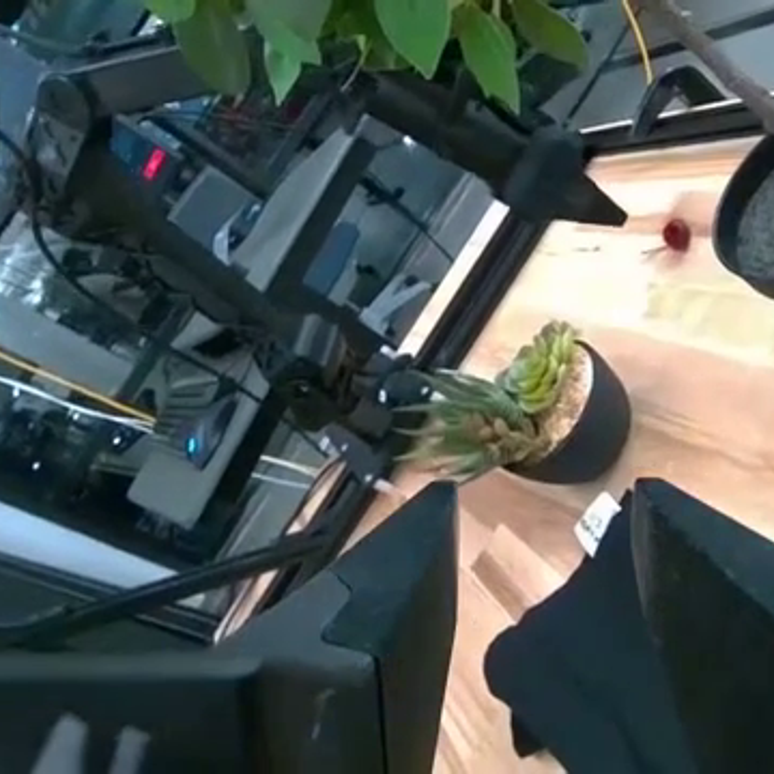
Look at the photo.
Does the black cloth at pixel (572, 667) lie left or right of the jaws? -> right
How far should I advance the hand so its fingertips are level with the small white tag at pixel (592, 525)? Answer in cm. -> 30.1 cm
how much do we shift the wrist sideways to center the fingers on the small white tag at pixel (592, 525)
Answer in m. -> right by 0.057 m
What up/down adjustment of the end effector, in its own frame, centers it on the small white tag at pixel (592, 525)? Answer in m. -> down by 0.190 m
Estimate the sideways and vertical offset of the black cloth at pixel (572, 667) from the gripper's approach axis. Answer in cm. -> right by 3.6 cm / down by 22.6 cm
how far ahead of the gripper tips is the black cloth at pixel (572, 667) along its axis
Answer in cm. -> 21.2 cm
